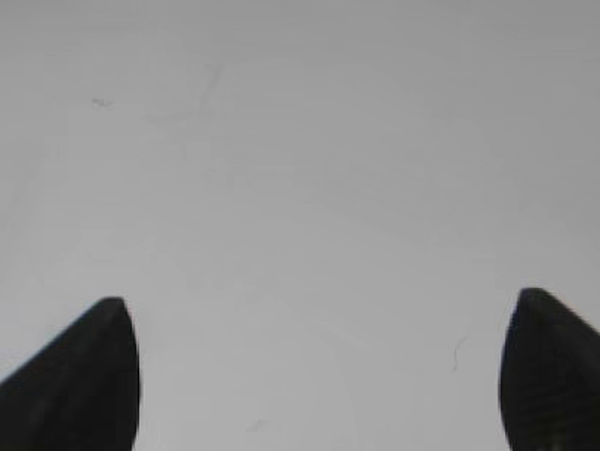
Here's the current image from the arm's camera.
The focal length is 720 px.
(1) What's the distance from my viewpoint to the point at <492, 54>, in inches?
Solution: 18.2
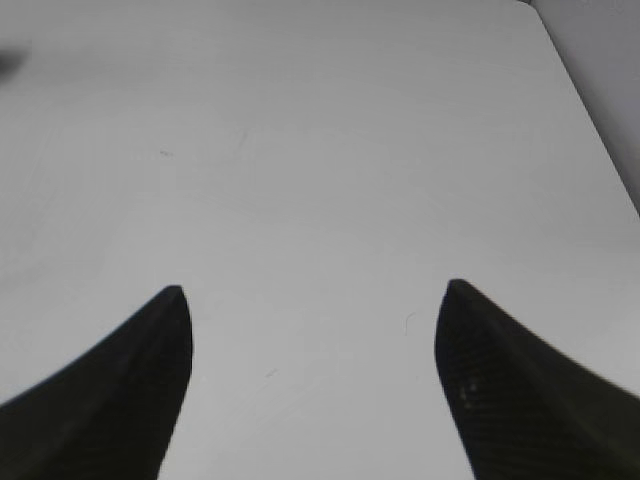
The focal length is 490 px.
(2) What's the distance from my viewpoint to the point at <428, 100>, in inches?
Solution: 19.1
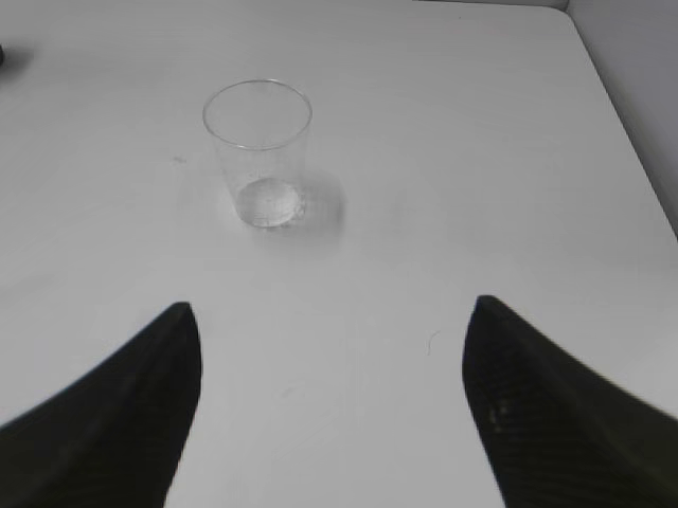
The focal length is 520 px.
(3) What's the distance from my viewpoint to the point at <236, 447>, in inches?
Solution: 11.9
